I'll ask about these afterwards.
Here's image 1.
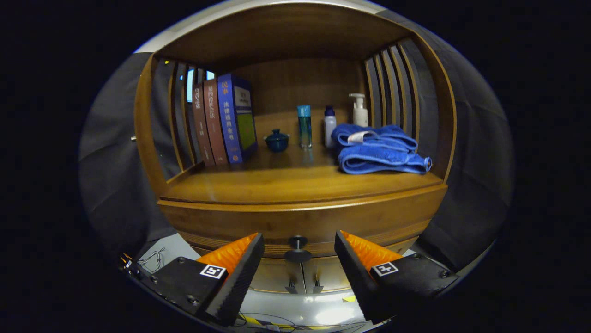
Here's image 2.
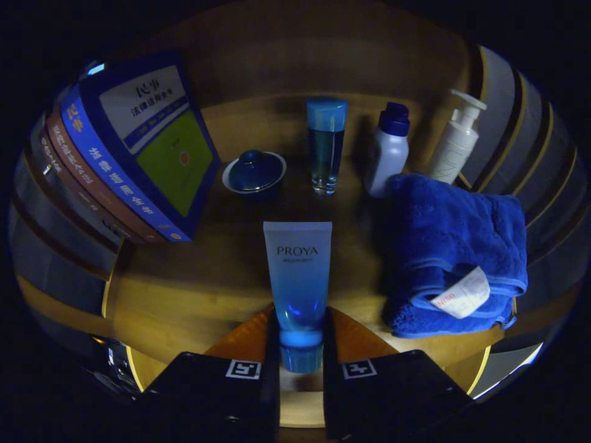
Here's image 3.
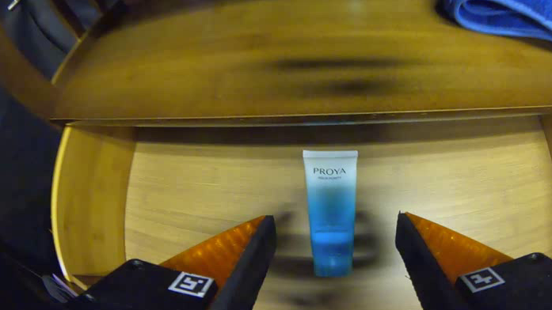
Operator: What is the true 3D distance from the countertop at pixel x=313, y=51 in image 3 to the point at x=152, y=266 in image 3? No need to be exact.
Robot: Roughly 15 centimetres
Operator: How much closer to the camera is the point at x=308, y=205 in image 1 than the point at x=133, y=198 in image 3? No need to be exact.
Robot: 6 centimetres
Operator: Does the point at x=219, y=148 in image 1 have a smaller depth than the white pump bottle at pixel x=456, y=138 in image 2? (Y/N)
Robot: N
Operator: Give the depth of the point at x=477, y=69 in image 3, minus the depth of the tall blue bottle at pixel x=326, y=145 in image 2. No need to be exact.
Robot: -8 centimetres
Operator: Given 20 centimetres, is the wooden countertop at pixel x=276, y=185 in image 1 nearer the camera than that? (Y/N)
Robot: N
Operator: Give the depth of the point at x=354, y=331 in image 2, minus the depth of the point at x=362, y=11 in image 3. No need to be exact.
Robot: -5 centimetres
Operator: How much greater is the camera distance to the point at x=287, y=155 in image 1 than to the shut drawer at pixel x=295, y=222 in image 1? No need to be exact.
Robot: Roughly 21 centimetres
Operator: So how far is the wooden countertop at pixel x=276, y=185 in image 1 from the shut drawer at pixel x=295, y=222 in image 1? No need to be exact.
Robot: Roughly 8 centimetres
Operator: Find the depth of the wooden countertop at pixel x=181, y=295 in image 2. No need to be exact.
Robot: Roughly 20 centimetres
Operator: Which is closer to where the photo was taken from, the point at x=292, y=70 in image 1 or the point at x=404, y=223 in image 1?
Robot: The point at x=404, y=223 in image 1
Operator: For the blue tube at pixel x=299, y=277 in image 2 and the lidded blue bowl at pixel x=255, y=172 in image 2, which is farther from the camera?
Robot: The lidded blue bowl
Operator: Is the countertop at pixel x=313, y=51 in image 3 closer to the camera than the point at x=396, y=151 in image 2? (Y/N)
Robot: Y
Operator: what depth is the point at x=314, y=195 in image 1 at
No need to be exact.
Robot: Roughly 21 centimetres
